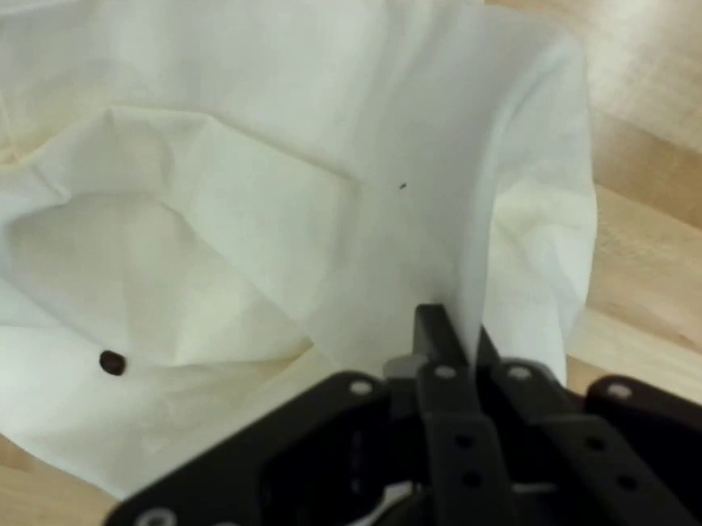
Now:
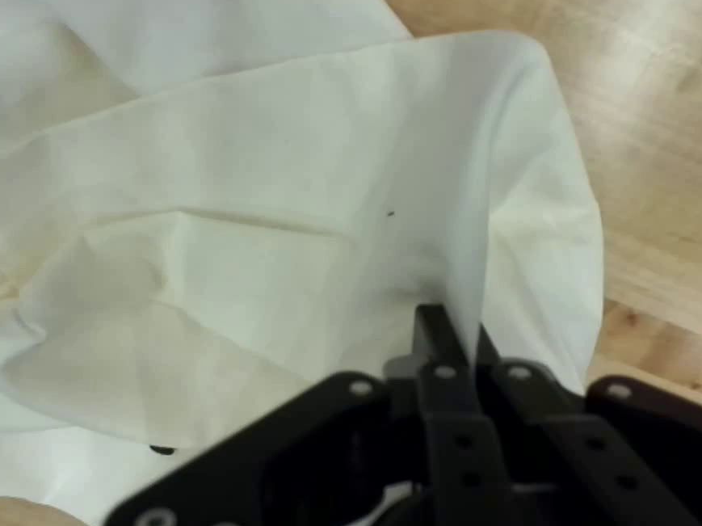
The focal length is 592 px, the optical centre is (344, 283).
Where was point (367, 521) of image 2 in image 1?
on the gripper
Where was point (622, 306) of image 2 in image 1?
out of view
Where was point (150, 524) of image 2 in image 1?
on the gripper
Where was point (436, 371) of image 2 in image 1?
on the gripper
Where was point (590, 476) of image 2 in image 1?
on the gripper
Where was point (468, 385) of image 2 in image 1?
on the gripper
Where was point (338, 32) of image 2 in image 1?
out of view
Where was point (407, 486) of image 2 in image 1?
on the gripper
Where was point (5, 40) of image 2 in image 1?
out of view
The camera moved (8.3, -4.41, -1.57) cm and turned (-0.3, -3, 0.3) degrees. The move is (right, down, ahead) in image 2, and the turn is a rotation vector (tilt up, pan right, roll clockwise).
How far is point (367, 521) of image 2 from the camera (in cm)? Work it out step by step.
In image 1: it moves with the camera, so can't triangulate
Depth ≈ 11.9 cm
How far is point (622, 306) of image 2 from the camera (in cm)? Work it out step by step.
In image 1: out of view, so can't triangulate
Depth ≈ 24.9 cm
